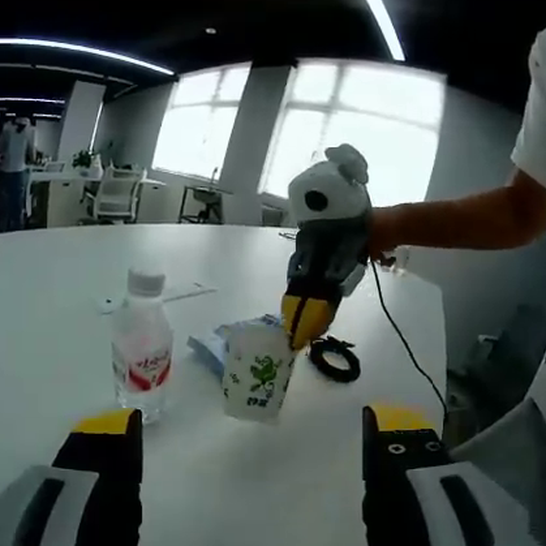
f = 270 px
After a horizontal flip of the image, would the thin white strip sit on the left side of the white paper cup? no
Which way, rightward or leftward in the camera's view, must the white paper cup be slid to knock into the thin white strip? leftward
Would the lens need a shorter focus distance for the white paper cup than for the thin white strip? yes
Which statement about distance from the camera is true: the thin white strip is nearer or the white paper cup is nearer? the white paper cup is nearer
